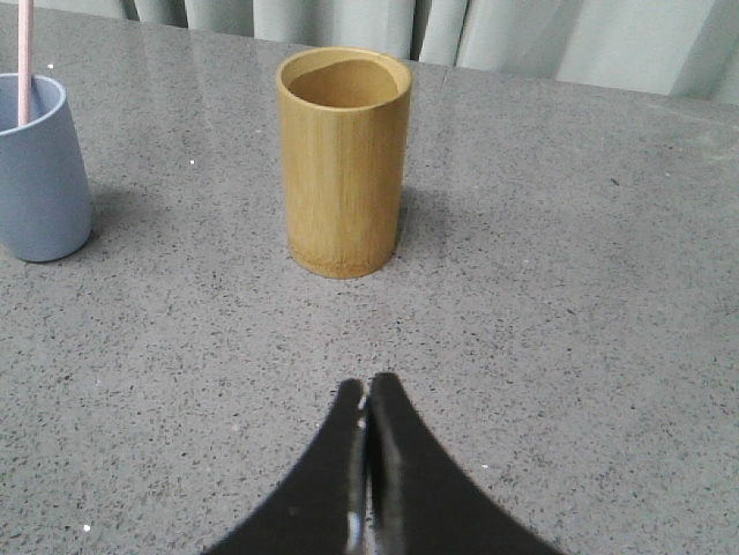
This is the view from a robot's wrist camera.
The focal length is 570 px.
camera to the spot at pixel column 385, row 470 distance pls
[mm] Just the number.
82
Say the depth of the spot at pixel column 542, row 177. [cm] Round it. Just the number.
50
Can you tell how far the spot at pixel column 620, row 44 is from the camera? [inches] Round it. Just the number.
25
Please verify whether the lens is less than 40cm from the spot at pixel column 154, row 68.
no
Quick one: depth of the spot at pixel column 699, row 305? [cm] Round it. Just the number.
39
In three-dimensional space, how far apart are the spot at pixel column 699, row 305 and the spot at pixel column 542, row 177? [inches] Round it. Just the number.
7
